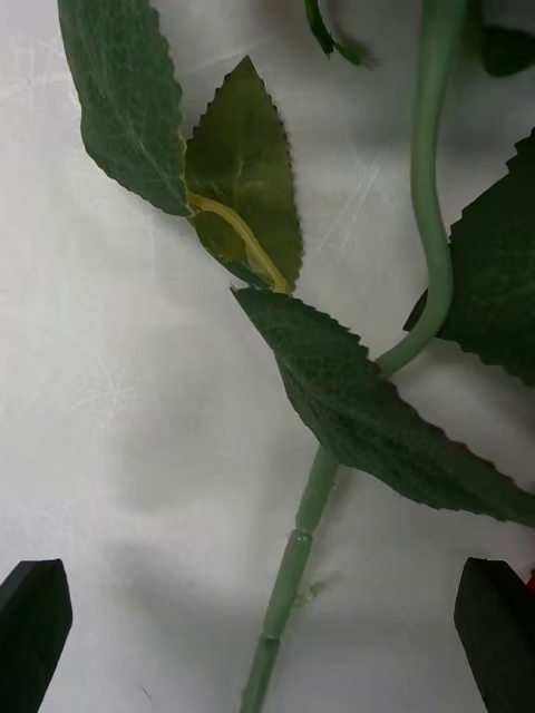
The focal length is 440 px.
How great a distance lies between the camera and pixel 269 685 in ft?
0.43

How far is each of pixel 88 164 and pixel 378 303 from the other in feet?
0.26

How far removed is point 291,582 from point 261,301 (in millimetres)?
79

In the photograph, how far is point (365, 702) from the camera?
0.13 metres

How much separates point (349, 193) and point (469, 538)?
9.4 cm

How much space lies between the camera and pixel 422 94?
0.257 feet

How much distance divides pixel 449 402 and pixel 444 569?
0.05m

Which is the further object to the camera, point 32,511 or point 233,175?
point 32,511

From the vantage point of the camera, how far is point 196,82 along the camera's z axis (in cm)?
10.2

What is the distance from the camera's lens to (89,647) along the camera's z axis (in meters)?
0.14

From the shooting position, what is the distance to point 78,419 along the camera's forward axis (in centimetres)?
12.2

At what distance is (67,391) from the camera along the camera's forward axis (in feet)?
0.40

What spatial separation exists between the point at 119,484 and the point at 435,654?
0.10 meters

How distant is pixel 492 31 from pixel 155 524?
14.6 centimetres

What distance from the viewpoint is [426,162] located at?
81mm

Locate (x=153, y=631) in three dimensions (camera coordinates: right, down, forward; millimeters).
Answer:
(-34, 84, 132)

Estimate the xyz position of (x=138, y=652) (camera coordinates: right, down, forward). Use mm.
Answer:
(-39, 92, 134)

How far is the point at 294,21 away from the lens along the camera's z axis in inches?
3.84

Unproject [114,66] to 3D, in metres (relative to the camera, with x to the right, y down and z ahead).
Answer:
(-0.025, -0.047, 0.070)

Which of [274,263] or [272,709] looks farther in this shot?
[272,709]
